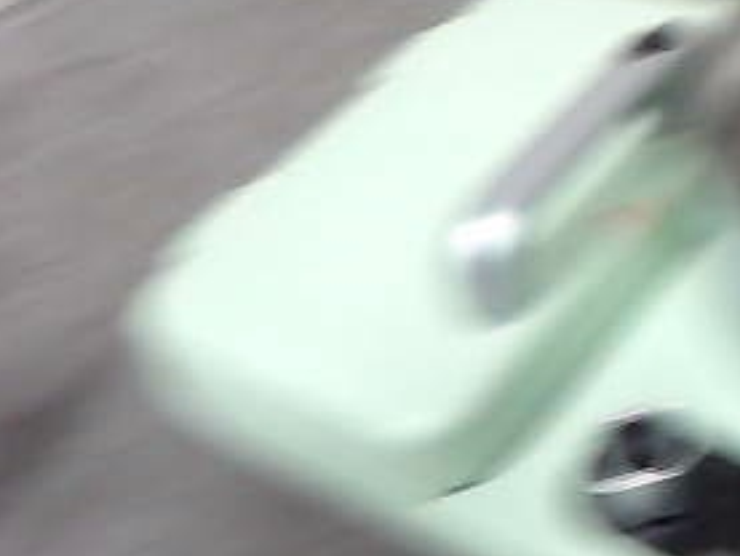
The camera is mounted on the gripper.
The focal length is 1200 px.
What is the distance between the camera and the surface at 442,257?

Around 44.7 centimetres

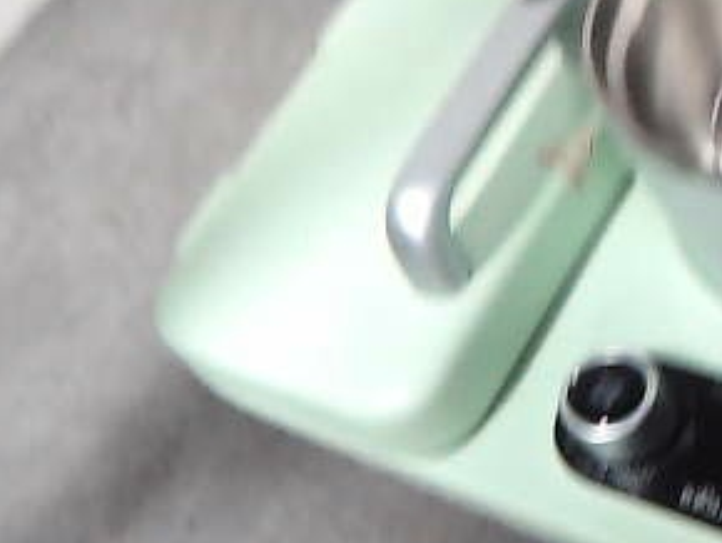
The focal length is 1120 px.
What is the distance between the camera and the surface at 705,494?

Around 33.4 centimetres

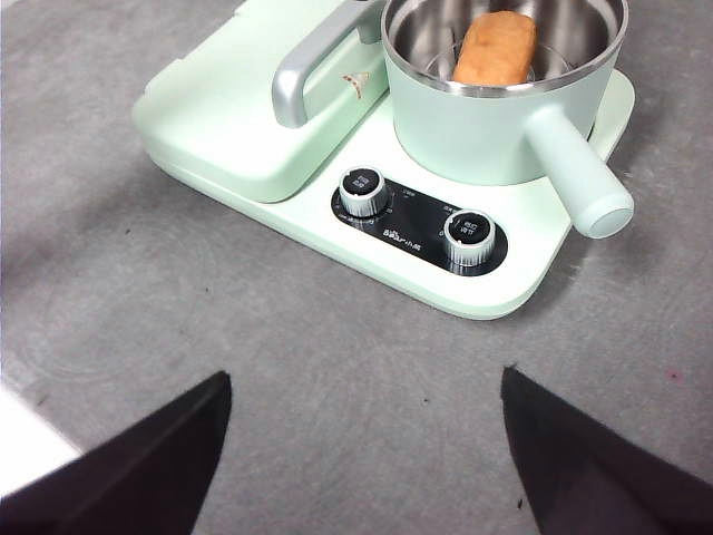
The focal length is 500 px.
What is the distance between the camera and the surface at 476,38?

Around 32.4 centimetres

